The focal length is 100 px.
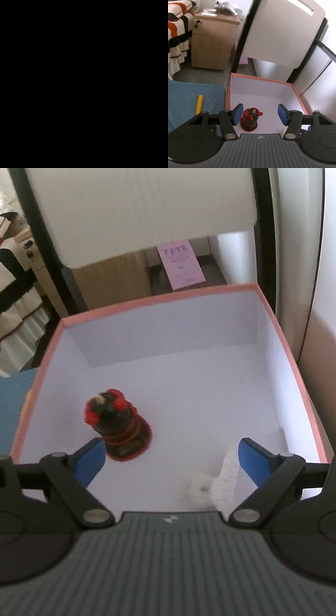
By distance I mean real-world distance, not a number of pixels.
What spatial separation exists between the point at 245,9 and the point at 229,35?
0.52 m

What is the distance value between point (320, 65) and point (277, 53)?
0.21 meters

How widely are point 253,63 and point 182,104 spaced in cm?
108.0

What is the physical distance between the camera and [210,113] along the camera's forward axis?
358 mm

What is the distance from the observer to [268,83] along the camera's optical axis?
17.73 inches

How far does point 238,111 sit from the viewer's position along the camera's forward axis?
0.12m

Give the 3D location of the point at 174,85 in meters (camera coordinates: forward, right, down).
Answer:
(0.376, -0.370, 0.008)

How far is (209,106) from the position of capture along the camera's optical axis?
14.96 inches

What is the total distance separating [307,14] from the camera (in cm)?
29.2

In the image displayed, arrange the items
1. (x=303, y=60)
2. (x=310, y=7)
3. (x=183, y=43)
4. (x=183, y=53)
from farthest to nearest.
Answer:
(x=183, y=53) > (x=183, y=43) > (x=303, y=60) > (x=310, y=7)

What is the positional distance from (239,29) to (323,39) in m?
1.02

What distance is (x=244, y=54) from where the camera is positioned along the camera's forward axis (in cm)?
37.9

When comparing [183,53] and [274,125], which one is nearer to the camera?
[274,125]

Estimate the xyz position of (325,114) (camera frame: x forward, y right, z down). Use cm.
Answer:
(34.5, 31.9, 13.8)

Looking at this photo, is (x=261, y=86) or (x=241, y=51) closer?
(x=241, y=51)

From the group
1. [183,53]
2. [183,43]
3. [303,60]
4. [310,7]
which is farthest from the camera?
[183,53]

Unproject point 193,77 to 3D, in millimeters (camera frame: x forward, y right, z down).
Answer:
(914, -605, -57)

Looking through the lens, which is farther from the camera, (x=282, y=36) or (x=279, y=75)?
(x=279, y=75)

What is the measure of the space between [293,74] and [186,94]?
53.1 centimetres

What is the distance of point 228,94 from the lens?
0.37 metres

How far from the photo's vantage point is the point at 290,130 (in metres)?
0.07

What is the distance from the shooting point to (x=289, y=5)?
0.871 feet

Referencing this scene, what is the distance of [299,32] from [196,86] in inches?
19.88
